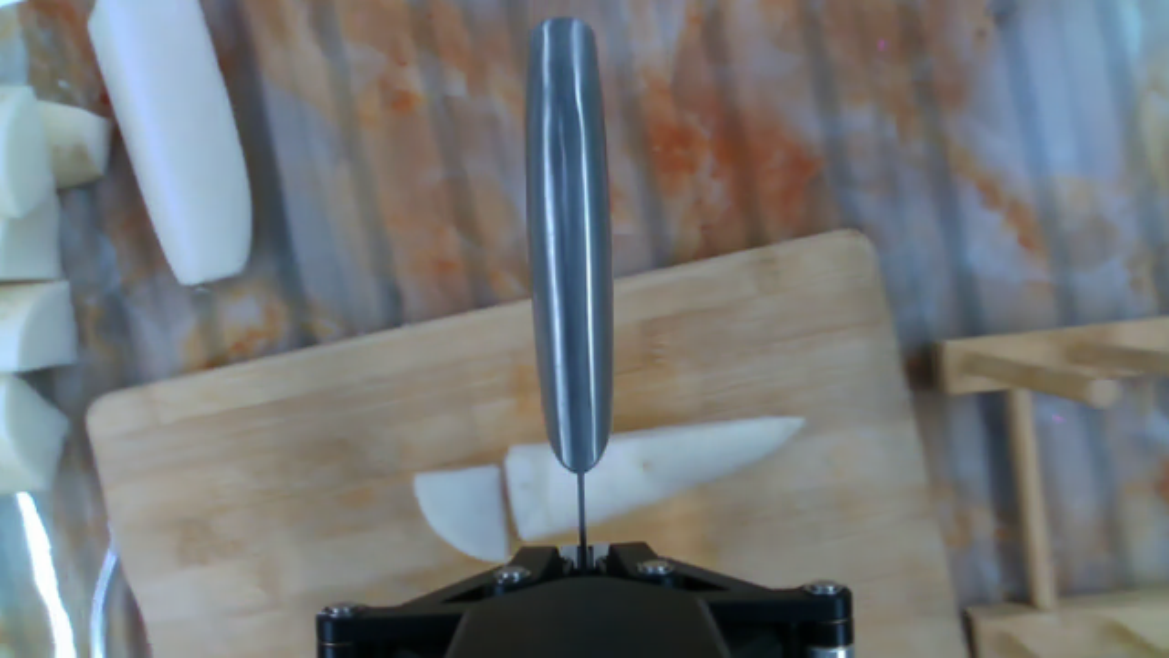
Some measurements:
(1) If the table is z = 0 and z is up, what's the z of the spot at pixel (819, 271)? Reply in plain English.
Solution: It's 18 mm up.
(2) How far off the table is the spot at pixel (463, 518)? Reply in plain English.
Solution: It's 29 mm up.
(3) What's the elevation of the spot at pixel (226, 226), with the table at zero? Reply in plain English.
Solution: It's 20 mm up.
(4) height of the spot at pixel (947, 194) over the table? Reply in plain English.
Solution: It's 0 mm up.
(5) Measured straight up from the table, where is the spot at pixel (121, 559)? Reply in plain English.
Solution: Its height is 17 mm.
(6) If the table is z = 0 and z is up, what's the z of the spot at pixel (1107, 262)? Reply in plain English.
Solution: It's 0 mm up.
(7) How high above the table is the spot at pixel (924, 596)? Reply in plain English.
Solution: Its height is 19 mm.
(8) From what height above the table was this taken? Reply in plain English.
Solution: It's 365 mm up.
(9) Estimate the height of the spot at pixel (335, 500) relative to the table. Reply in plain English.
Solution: It's 18 mm up.
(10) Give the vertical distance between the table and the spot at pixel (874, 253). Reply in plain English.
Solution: It's 17 mm up.
